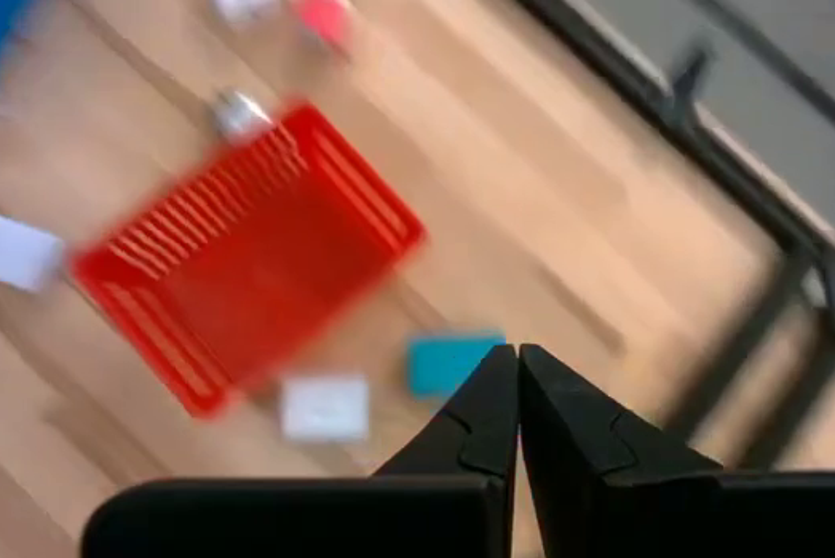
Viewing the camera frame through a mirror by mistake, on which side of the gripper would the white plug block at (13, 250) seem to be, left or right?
right
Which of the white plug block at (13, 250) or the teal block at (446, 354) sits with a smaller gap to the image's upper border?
the white plug block
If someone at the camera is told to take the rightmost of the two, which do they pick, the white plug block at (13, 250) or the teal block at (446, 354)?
the teal block
